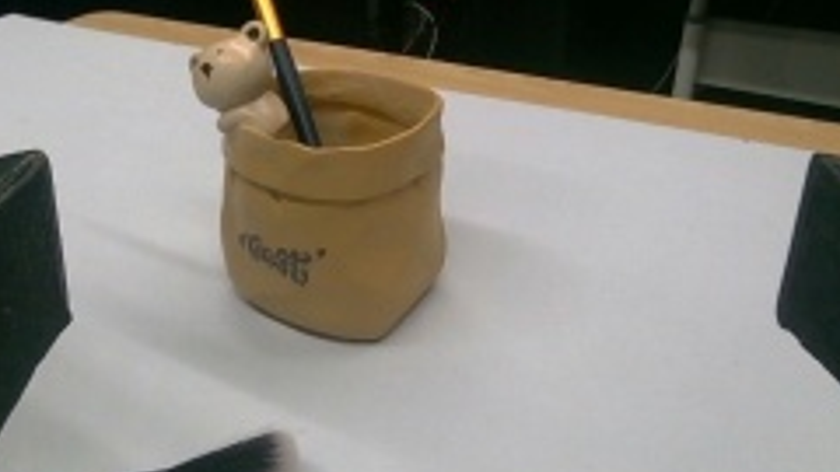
What's the tan sack-shaped pot's width (m)?

0.078 m

Distance, the tan sack-shaped pot near (330, 215) to the thin brush near (278, 64) (m)?

0.061 m

How far from the camera would you say the tan sack-shaped pot is (m)?

0.245 m

